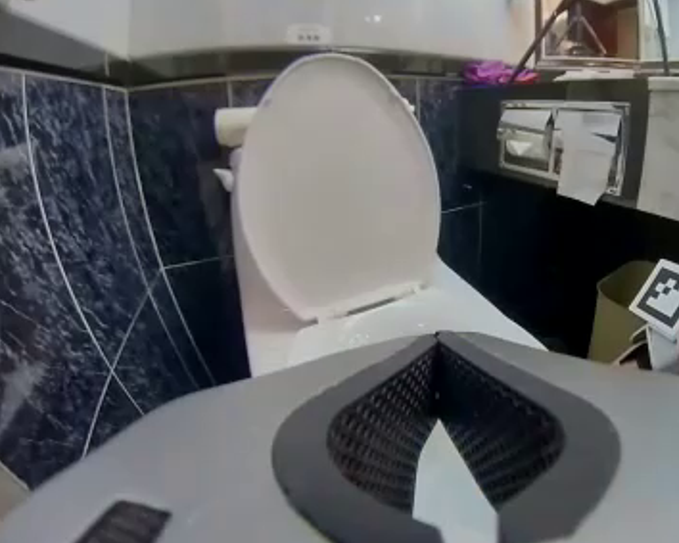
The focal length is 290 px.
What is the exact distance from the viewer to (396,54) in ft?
1.90

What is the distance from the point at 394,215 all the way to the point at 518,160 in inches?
12.82

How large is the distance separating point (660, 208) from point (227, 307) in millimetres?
964

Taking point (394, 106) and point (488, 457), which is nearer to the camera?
point (488, 457)

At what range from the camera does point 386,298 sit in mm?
523

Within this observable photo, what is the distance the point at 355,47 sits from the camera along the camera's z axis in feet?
1.83

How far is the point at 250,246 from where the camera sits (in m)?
0.47

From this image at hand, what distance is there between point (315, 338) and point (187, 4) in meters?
0.70

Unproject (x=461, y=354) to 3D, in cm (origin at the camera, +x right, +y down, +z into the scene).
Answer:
(3.9, 2.9, 9.3)

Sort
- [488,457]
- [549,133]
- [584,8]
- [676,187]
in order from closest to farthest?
[488,457] < [676,187] < [549,133] < [584,8]

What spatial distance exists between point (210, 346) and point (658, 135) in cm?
110.7

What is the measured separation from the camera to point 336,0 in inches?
19.52

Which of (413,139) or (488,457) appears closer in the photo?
(488,457)

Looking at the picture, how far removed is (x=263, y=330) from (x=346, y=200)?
10.71 inches

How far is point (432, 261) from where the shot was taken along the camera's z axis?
54.8cm

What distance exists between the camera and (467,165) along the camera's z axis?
2.380ft

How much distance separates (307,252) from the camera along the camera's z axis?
0.50 m

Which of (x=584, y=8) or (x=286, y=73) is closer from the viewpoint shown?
(x=286, y=73)

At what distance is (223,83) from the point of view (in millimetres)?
553

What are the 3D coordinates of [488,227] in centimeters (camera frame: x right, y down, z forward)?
(49.8, -13.4, 89.5)

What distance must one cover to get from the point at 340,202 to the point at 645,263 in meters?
0.84

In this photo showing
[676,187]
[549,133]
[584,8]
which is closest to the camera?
[676,187]

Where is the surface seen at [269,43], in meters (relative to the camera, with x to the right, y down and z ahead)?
(-0.187, -0.474, 0.527)
